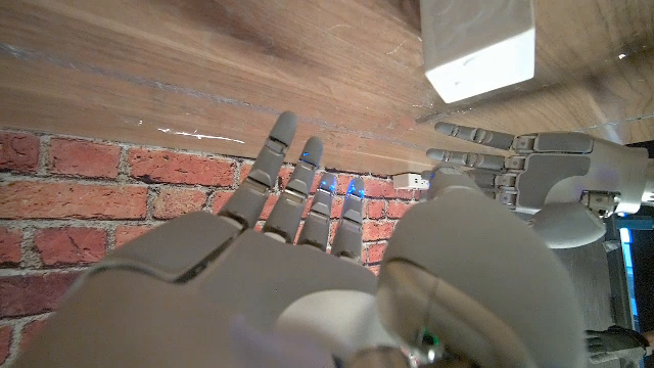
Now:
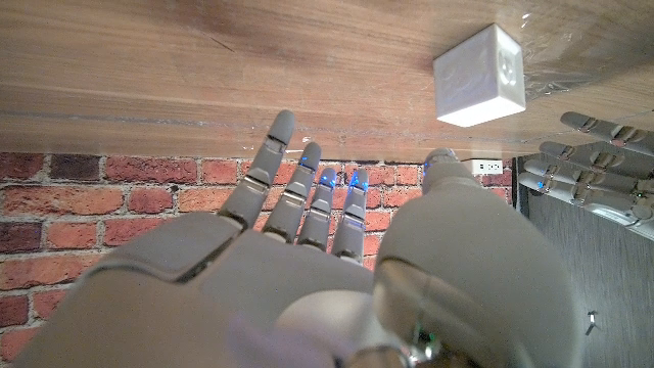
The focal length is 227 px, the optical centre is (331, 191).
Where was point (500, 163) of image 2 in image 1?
[425, 177]
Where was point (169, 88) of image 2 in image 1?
out of view
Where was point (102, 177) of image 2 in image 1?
out of view
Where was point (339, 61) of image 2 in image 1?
out of view
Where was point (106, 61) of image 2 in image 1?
out of view
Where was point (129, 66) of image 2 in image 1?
out of view
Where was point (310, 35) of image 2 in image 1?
out of view
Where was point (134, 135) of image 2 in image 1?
out of view
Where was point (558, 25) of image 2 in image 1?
out of view
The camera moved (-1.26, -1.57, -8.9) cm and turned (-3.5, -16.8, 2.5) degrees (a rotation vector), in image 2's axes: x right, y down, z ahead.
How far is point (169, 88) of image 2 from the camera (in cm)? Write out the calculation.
In image 1: out of view, so can't triangulate
Estimated depth ≈ 25.0 cm
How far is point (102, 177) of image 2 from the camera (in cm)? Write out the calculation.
In image 1: out of view, so can't triangulate
Estimated depth ≈ 52.3 cm
